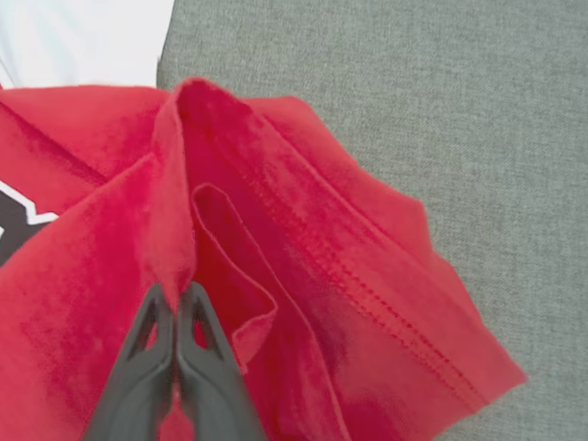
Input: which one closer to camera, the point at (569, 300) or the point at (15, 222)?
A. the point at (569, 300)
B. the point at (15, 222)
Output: B
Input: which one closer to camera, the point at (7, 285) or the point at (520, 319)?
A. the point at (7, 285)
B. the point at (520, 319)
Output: A
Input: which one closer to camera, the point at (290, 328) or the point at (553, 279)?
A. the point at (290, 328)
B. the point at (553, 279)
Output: A
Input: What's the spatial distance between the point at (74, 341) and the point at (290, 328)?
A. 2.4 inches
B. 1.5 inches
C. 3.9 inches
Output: A
